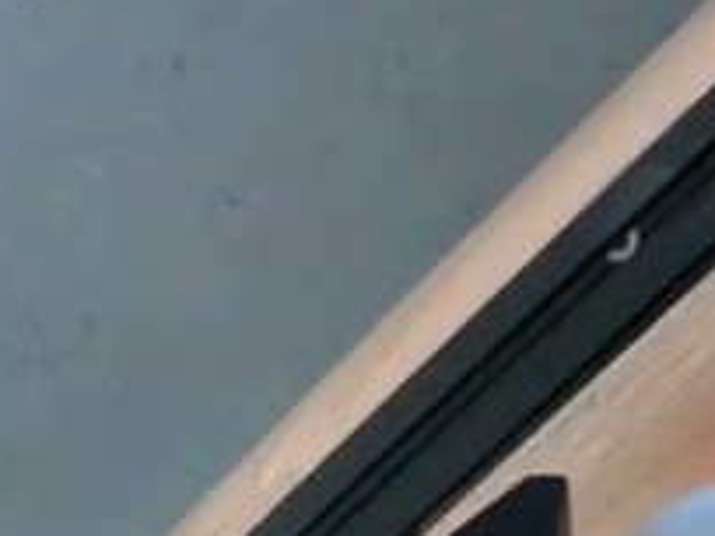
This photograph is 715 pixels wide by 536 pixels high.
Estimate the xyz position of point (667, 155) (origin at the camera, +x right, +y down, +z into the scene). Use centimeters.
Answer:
(4.1, -1.5, 14.8)

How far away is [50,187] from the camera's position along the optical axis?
0.813 m

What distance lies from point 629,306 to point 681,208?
0.015m

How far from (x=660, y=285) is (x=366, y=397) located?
0.154 feet

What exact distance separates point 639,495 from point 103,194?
26.98 inches

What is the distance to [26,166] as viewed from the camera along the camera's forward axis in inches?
32.21

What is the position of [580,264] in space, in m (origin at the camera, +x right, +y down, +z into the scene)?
(0.030, -0.001, 0.151)

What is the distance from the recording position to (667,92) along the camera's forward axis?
0.149 m

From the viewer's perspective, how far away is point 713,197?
5.61 inches

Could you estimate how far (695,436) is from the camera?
143 millimetres

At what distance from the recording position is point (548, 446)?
0.150 m

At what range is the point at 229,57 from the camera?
0.754m

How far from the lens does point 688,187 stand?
0.145m

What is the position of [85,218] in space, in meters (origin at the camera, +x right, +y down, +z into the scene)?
(-0.169, -0.030, 0.805)

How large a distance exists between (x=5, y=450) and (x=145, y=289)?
15.9cm

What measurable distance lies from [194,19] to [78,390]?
258mm

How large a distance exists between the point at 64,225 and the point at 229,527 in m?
0.658

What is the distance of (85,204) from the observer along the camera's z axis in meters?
0.804
